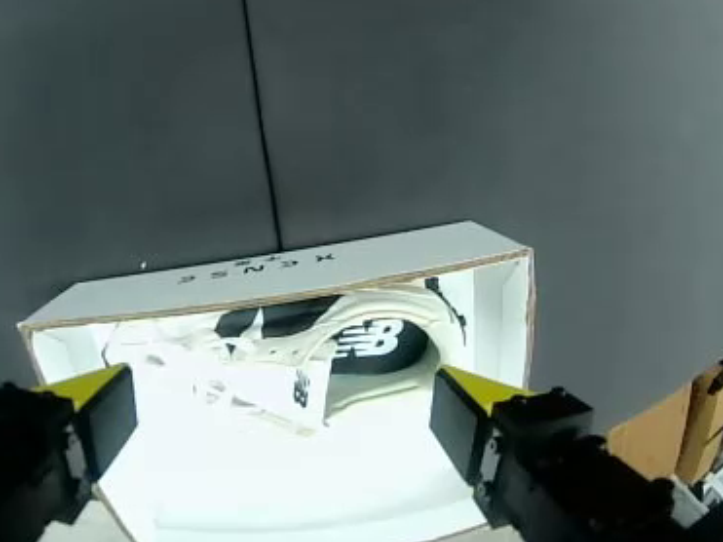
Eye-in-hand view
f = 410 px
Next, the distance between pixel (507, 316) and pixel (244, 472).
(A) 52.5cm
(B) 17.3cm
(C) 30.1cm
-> (C)
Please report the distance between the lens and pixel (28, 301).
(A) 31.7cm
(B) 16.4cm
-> (A)
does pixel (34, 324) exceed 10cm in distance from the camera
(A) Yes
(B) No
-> (A)
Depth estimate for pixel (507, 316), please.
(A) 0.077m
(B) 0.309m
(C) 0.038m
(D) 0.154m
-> (B)
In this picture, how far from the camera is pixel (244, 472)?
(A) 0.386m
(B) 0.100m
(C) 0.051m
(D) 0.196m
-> (A)
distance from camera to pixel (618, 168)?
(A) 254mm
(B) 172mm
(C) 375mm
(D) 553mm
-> (C)
